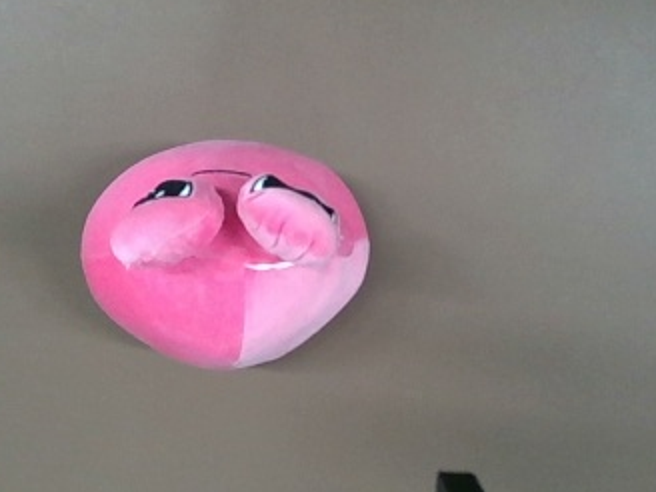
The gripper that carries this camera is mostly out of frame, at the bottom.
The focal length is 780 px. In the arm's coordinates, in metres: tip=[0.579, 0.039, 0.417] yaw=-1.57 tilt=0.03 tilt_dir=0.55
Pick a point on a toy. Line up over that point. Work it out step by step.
Toy: at (225, 247)
Going straight down, the gripper lands at: (250, 276)
Offset right in the picture ≈ -0.013 m
Offset up in the picture ≈ 0.017 m
Picture right, in the arm's axes = (cos(yaw), sin(yaw)) = (cos(-1.57), sin(-1.57)) = (0.001, -1.000)
Picture up, in the arm's axes = (-sin(yaw), cos(yaw)) = (1.000, 0.001)
Move = offset right × picture right + offset up × picture up = -0.013 × (0.001, -1.000) + 0.017 × (1.000, 0.001) = (0.017, 0.013) m
Target = tip + move = (0.579, 0.039) + (0.017, 0.013) = (0.596, 0.052) m
Distance to move = √(0.017² + 0.013²) = 0.021 m
Lined up before moving (within 0.02 m)? 0.021 ≥ 0.02, so no
